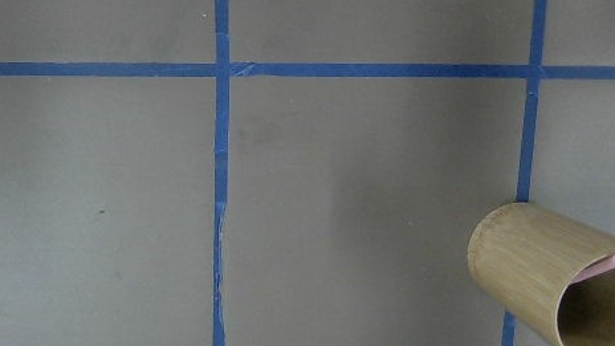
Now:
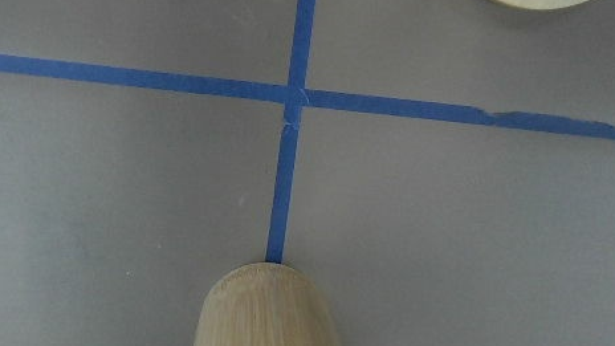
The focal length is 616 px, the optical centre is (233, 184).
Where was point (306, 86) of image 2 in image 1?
[543, 64]
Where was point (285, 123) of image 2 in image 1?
[528, 93]
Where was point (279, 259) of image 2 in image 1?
[526, 198]
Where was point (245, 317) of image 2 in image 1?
[553, 232]
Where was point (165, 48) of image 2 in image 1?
[435, 46]
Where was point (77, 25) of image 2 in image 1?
[368, 35]
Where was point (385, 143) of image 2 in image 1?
[602, 101]
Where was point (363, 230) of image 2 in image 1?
[589, 169]
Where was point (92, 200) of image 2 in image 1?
[381, 169]
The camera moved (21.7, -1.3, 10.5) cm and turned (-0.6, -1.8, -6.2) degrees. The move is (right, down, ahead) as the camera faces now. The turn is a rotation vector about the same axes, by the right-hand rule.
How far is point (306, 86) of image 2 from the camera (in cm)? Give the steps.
Same point in image 1: (543, 64)
Lens distortion: small
Corrected for the turn = (543, 64) rotated by (0.6, 1.8, 6.2) degrees = (580, 91)
Disparity in x = 580 - 306 = 274 px
Pixels from centre = 580 - 233 = 347 px
Depth = (focal length * move right - pixels from centre * move ahead) / disparity = (616 * 21.7 - 347 * 10.5) / 274 = (13367.2 - 3643.5) / 274 = 9723.7 / 274 = 35.5 cm
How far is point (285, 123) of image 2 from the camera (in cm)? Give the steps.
Same point in image 1: (528, 93)
Lens distortion: small
Corrected for the turn = (528, 93) rotated by (0.6, 1.8, 6.2) degrees = (561, 119)
Disparity in x = 561 - 285 = 276 px
Pixels from centre = 561 - 233 = 328 px
Depth = (focal length * move right - pixels from centre * move ahead) / disparity = (616 * 21.7 - 328 * 10.5) / 276 = (13367.2 - 3444) / 276 = 9923.2 / 276 = 36.0 cm
